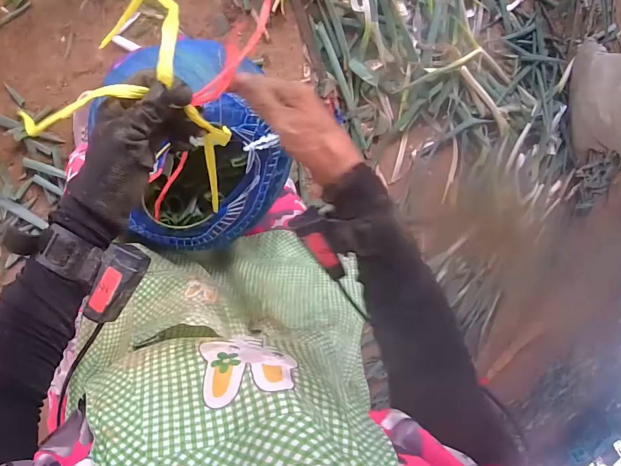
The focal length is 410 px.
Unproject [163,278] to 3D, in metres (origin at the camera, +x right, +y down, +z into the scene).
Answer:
(-0.164, 0.055, 0.448)

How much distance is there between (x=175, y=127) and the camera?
33.2 cm

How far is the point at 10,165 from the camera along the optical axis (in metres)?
0.95

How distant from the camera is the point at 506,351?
2424 millimetres

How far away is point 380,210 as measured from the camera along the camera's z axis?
1.119 ft

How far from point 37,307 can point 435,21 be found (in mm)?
1280

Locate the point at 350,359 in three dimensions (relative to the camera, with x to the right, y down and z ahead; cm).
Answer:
(6.2, 16.8, 53.6)

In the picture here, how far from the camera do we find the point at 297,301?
22.36 inches

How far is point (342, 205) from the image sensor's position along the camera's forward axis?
1.126ft

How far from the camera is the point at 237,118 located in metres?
0.46

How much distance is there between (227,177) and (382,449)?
1.308 feet

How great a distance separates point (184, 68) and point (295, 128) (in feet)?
0.75

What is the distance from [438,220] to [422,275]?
1.33m

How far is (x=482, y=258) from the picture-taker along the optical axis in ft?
5.95

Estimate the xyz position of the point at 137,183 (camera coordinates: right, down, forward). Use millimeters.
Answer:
(-142, -40, 317)

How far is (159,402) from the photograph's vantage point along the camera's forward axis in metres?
0.24

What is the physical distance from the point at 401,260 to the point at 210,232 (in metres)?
0.27
